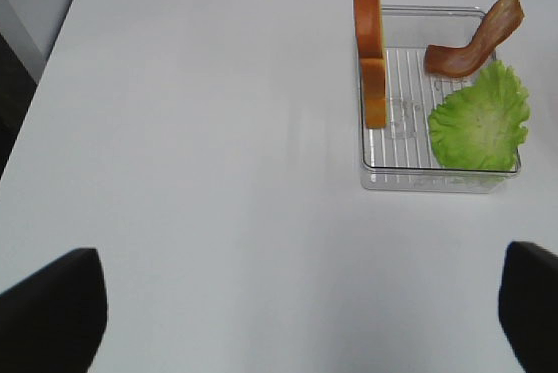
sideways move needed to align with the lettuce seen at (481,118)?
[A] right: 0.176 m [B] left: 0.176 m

[A]

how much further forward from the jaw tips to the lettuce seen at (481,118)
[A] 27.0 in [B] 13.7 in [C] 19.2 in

[B]

